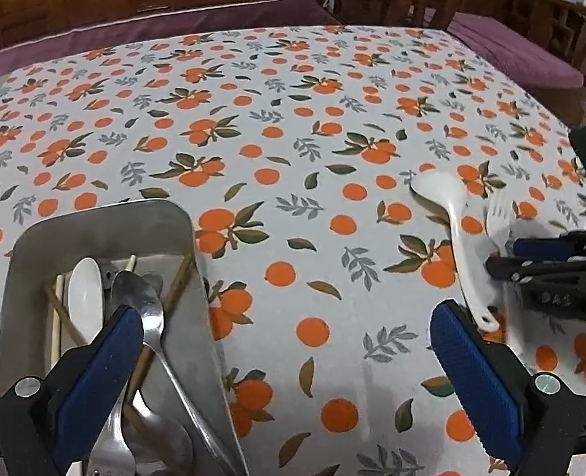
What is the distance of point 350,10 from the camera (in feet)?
2.882

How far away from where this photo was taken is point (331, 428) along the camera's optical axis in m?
0.195

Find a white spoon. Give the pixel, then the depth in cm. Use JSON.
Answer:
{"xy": [86, 295], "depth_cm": 21.7}

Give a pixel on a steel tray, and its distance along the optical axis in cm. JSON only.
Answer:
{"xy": [43, 252], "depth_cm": 21.6}

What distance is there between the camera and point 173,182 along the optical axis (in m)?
0.316

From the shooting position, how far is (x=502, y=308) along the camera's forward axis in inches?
9.78

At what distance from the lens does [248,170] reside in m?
0.328

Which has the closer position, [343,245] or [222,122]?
[343,245]

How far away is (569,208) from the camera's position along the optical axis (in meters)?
0.324

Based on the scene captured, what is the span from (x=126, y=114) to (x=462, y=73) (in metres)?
0.495

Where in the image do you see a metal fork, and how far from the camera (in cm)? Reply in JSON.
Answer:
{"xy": [110, 473], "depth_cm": 15.6}

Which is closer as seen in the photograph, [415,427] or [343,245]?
[415,427]

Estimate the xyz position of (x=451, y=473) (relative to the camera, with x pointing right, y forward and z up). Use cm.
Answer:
(9.0, 17.4, -13.8)

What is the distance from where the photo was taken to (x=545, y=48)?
1045 millimetres

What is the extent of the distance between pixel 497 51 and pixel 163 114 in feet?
3.032

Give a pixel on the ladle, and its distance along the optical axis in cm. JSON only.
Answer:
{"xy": [461, 252], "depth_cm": 27.9}

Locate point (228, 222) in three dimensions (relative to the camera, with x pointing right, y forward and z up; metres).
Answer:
(-0.050, 0.290, 0.012)

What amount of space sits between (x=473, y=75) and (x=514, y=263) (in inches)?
16.37

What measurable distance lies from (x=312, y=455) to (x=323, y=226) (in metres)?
0.170

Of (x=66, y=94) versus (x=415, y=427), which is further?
(x=66, y=94)

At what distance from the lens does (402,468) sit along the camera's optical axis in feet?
0.585
